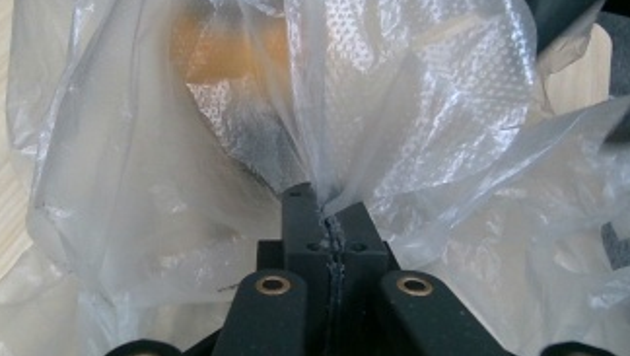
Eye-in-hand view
How do pixel [409, 146] and pixel [524, 327] compare, which is closer to the camera? Tell me briefly.

Pixel [409, 146] is closer.

Which has the larger distance to the camera, pixel [20, 178] or pixel [286, 251]? Tell me briefly.

Pixel [20, 178], it's more distant.

What's the distance from my viewpoint to pixel [570, 4] in centimeters? Round it. Tell me briefly.

13 centimeters, roughly.

